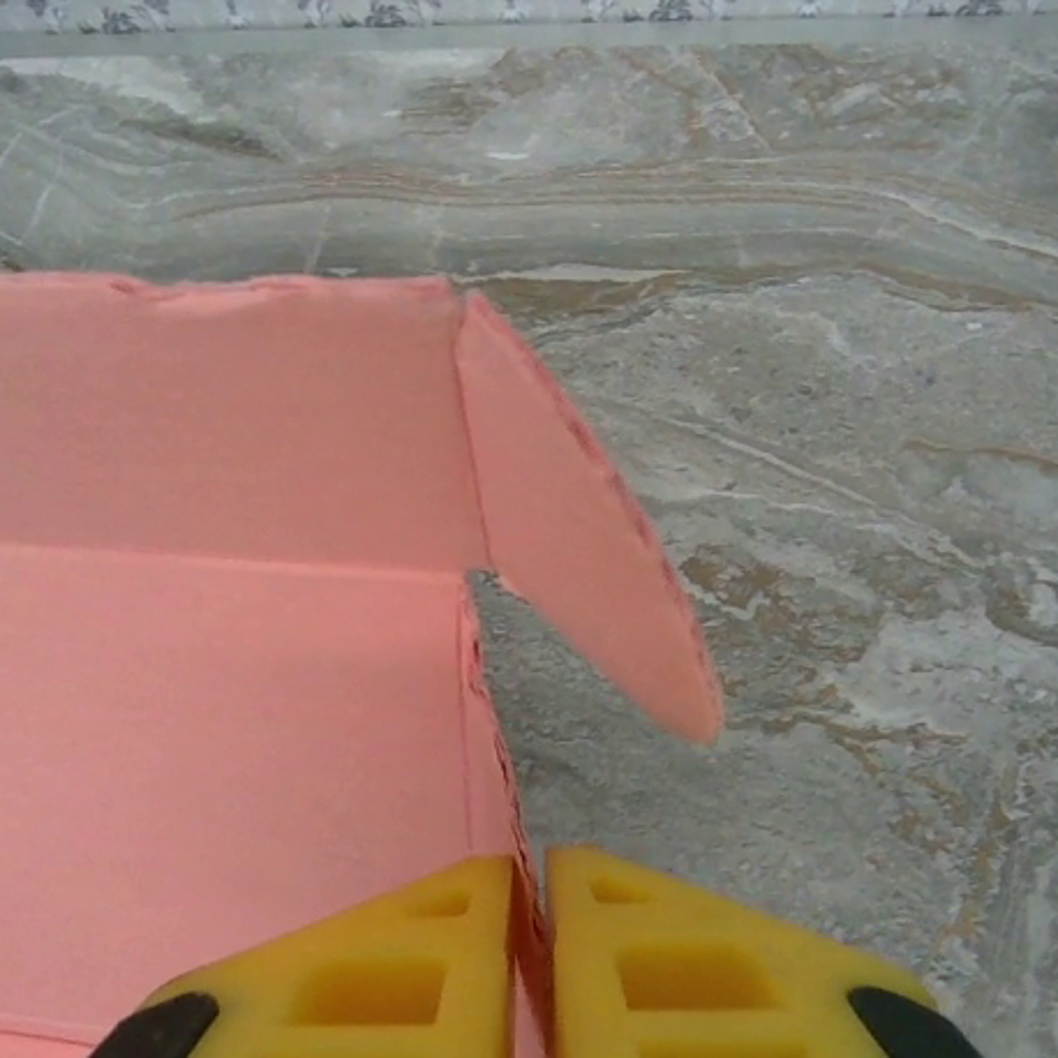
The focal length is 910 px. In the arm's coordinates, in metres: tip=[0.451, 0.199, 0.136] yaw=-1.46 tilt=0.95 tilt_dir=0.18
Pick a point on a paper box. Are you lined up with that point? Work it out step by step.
Paper box: at (137, 703)
Where the gripper would land, going straight down: (586, 975)
Offset right in the image ≈ -0.054 m
Offset up in the image ≈ 0.028 m
Image right, in the arm's axes = (cos(yaw), sin(yaw)) = (cos(-1.46), sin(-1.46)) = (0.111, -0.994)
Image up, in the arm's axes = (-sin(yaw), cos(yaw)) = (0.994, 0.111)
Move = offset right · image right + offset up · image up = -0.054 · (0.111, -0.994) + 0.028 · (0.994, 0.111) = (0.022, 0.057) m
Target = tip + move = (0.451, 0.199) + (0.022, 0.057) = (0.473, 0.256) m
Length of the move = √(0.022² + 0.057²) = 0.061 m
Lined up (within 0.02 m)? 0.061 ≥ 0.02, so no
